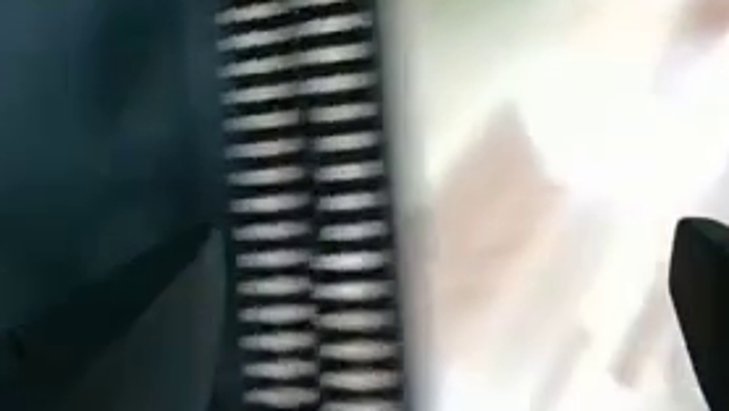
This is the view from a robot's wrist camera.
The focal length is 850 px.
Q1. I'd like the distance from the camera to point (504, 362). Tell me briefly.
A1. Close to 301 millimetres.

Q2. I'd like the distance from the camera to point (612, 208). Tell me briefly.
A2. Close to 349 millimetres.

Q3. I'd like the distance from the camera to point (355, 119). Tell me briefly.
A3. Close to 195 millimetres.

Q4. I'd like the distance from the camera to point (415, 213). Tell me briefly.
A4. Close to 270 millimetres.

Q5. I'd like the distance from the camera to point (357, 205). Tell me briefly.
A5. Close to 198 millimetres.

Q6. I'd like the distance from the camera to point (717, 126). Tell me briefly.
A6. Close to 414 millimetres.

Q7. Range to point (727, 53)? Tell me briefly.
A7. Somewhere near 425 millimetres.

